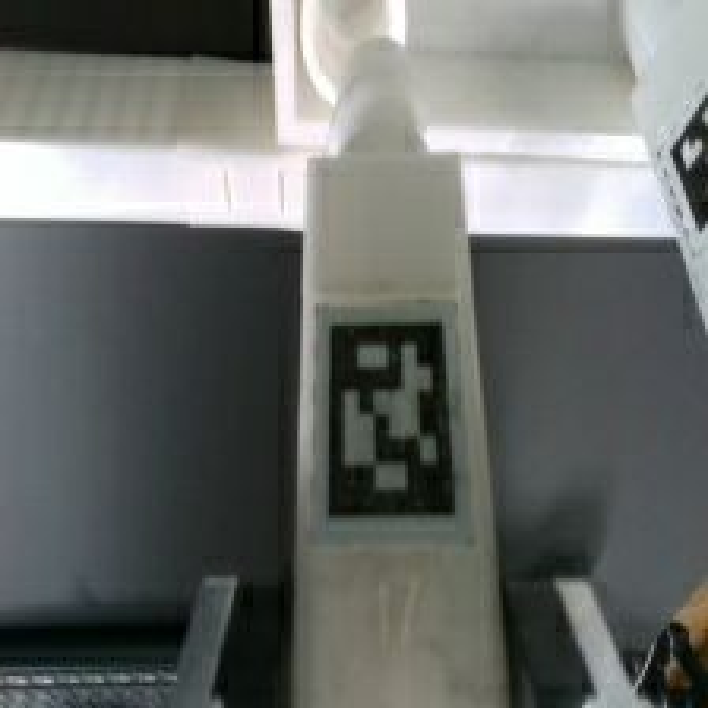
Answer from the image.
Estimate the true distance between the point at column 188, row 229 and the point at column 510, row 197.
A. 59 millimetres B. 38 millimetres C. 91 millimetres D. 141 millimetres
D. 141 millimetres
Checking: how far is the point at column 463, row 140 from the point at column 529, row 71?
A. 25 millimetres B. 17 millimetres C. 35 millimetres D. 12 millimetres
C. 35 millimetres
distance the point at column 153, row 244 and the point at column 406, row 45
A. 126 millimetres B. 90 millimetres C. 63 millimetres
A. 126 millimetres
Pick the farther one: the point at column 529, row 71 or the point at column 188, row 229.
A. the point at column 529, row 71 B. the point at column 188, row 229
B. the point at column 188, row 229
